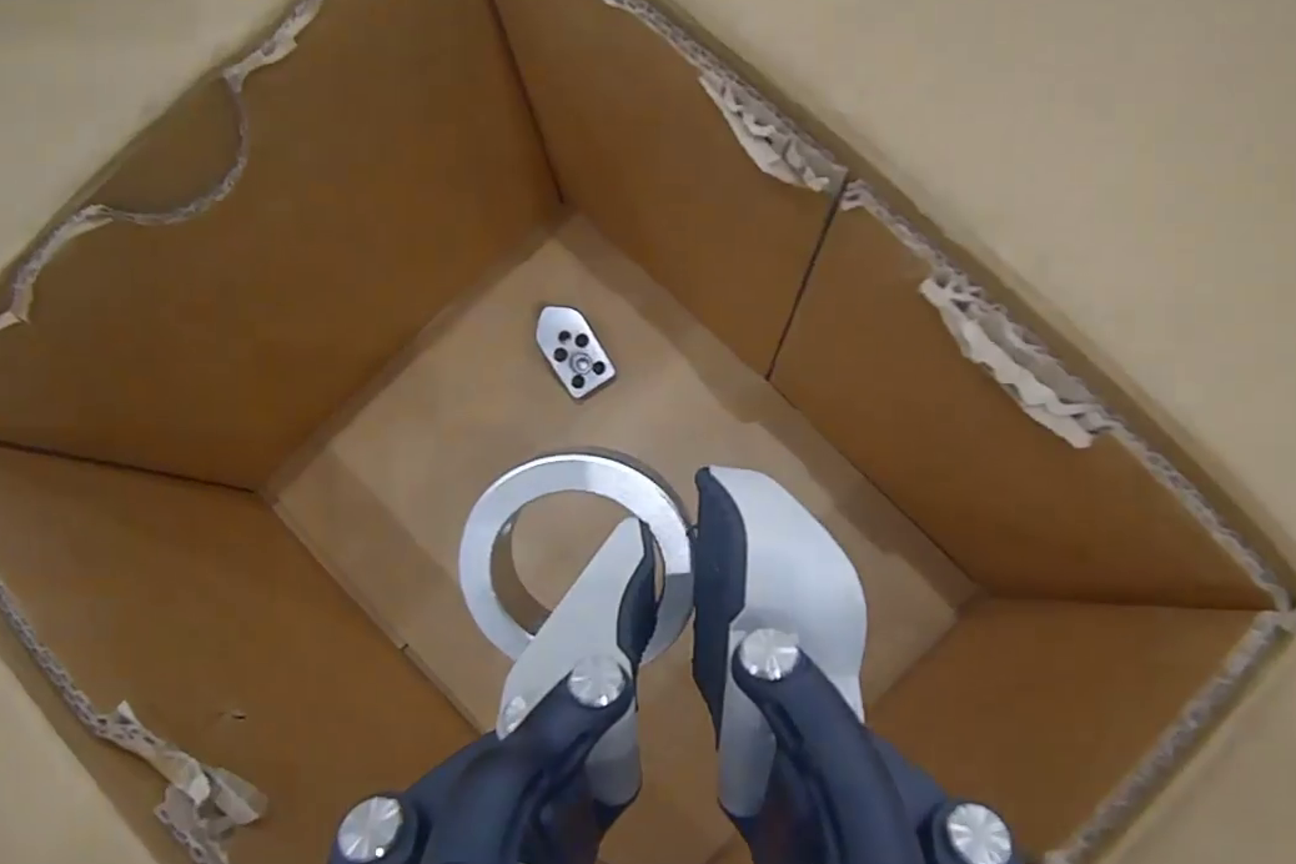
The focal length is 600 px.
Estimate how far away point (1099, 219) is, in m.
0.124
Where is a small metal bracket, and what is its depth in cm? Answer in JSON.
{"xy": [574, 351], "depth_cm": 28.7}
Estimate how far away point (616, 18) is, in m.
0.156
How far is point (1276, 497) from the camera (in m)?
0.124
